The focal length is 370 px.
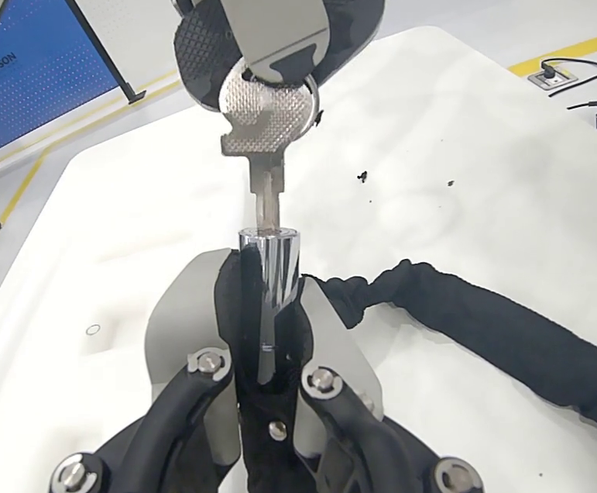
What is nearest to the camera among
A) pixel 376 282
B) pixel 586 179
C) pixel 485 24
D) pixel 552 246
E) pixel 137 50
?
pixel 376 282

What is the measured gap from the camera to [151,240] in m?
0.315

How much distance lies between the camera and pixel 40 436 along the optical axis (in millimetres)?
197

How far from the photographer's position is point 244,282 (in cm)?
11.2

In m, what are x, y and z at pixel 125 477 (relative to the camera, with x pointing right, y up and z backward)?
(-0.031, -0.041, -0.059)

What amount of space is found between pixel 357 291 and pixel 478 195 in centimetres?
14.5

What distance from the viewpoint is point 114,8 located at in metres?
2.635

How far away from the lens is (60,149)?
284.8 cm

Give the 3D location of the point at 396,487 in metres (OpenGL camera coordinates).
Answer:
(0.017, -0.042, -0.061)

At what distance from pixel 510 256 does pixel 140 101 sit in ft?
10.739

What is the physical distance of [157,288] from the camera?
10.44 inches

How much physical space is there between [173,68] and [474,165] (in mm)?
3223

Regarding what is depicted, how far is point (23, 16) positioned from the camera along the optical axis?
2527 millimetres

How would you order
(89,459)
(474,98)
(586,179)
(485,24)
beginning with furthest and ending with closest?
(485,24) > (474,98) > (586,179) > (89,459)

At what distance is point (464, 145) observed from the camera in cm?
34.9

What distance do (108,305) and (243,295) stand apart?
205 millimetres

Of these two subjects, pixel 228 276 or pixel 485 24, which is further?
pixel 485 24

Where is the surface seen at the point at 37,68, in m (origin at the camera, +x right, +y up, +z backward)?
(-2.009, 1.385, -2.770)

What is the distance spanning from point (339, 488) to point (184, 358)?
4.4 centimetres

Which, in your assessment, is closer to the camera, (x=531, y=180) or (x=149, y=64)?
(x=531, y=180)

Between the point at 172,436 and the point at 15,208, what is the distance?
294.5 cm

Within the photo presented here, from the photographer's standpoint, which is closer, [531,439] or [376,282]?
[531,439]

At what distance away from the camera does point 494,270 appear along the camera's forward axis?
24.5cm
